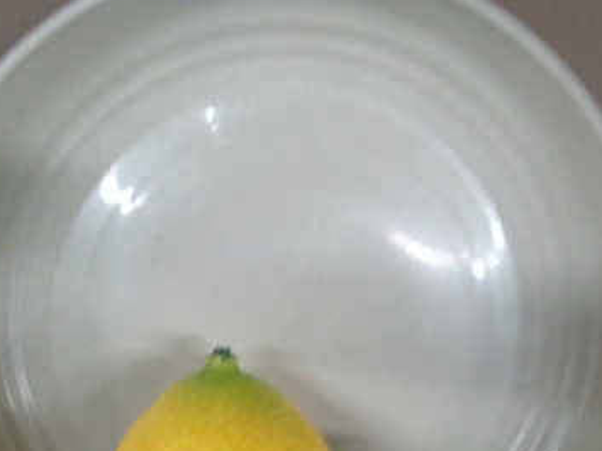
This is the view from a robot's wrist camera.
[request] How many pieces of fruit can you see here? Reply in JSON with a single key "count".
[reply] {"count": 1}
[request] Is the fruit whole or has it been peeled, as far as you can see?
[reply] The part in view still has its skin on and shows no peeling.
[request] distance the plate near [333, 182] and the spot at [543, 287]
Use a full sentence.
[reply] The vector from the plate near [333, 182] to the spot at [543, 287] has a length of 70 mm.
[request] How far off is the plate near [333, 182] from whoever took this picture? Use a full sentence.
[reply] The depth of the plate near [333, 182] is 191 mm.
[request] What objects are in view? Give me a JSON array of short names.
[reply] ["lemon", "plate"]
